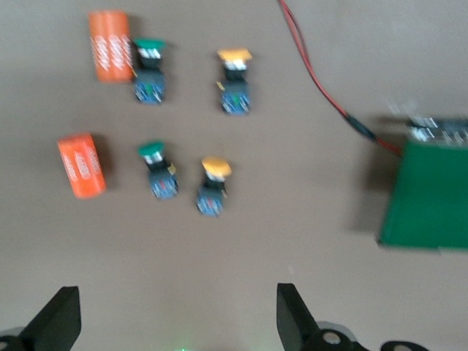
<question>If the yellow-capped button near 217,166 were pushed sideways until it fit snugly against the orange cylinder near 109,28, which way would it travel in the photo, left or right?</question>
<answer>left</answer>
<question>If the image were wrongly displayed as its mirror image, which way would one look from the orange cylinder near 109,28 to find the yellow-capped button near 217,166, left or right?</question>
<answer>left</answer>
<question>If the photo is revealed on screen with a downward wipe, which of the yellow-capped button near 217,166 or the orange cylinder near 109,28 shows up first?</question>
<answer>the orange cylinder</answer>
